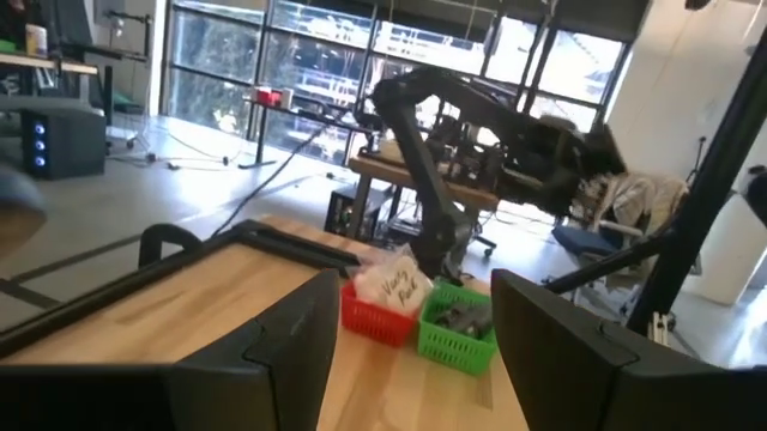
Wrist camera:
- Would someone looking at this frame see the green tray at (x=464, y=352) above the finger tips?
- No.
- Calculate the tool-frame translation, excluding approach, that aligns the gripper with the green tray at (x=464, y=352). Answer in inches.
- The sideways and vertical offset from the gripper's axis to the green tray at (x=464, y=352) is 3.7 in to the right and 11.3 in down.
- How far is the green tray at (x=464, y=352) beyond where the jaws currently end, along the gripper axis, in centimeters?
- To be level with the green tray at (x=464, y=352), the gripper must still advance 32.7 cm.
